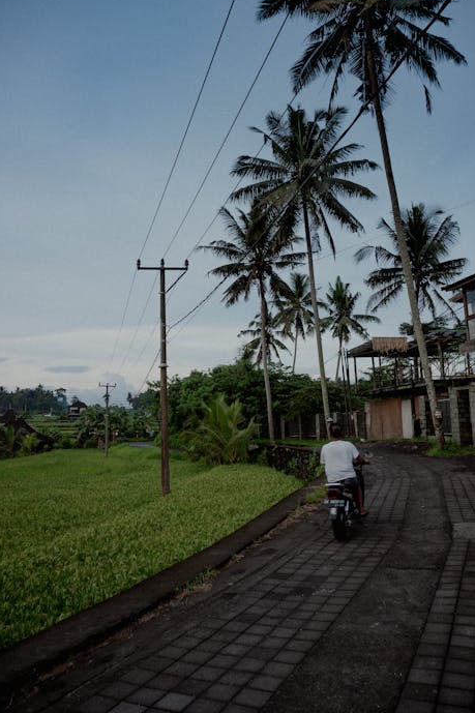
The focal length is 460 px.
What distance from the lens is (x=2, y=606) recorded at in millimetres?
4335

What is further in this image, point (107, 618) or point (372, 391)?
point (372, 391)

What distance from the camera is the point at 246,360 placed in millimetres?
31201

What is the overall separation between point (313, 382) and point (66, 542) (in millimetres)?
27065

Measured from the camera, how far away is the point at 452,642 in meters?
3.01

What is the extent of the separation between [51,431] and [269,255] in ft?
116

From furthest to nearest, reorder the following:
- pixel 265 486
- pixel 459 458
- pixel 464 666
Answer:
pixel 459 458, pixel 265 486, pixel 464 666

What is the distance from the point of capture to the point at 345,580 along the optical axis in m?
4.44

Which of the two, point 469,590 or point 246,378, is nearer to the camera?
point 469,590

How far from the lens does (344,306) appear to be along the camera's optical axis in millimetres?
36372

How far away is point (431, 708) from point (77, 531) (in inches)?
275

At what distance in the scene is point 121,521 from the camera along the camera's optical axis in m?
8.25

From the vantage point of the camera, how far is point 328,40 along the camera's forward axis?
1464 centimetres

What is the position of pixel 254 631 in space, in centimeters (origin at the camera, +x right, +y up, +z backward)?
(12, -205, -346)

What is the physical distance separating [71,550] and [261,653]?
13.4 ft

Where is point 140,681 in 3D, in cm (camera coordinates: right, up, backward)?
(-60, -199, -285)

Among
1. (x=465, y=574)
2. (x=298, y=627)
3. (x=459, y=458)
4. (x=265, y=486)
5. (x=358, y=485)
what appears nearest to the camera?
(x=298, y=627)

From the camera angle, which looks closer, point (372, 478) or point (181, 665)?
point (181, 665)

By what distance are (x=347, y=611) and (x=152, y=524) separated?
4690mm

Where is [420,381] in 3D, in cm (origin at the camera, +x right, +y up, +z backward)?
(979, -133, -2473)

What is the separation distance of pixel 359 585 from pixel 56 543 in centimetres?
466

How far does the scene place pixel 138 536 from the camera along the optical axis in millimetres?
6911

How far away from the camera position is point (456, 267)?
26029 millimetres
